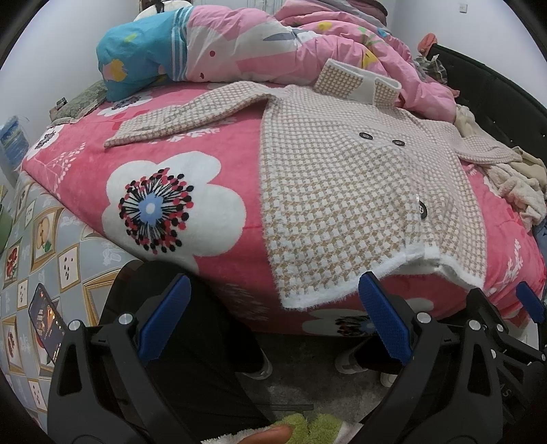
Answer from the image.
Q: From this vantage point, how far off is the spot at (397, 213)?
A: 0.226 metres
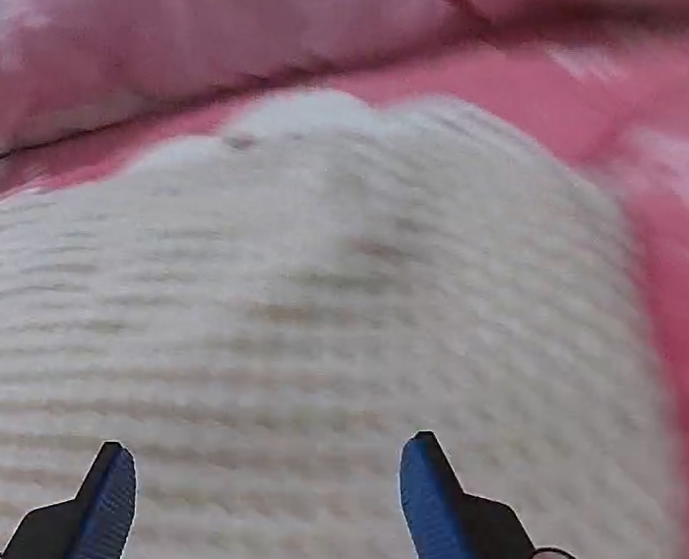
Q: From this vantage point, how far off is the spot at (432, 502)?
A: 0.099 metres
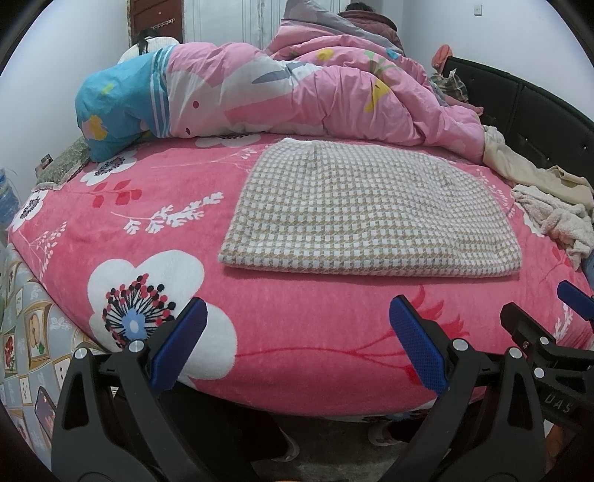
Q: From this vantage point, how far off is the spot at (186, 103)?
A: 0.475 metres
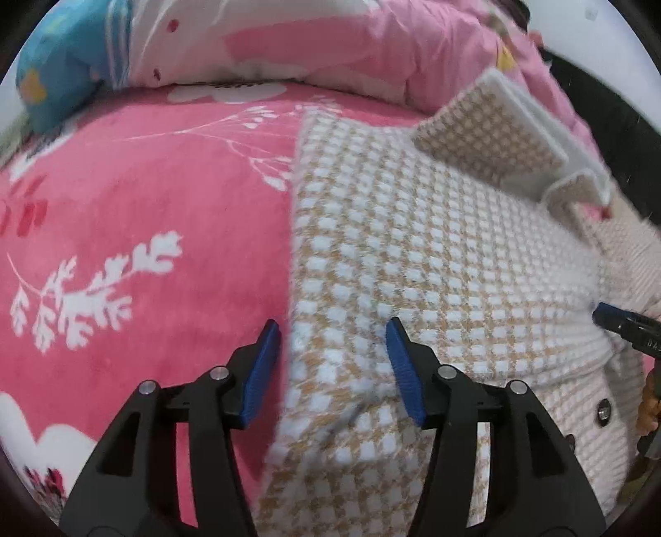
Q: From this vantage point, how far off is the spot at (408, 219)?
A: 0.144 metres
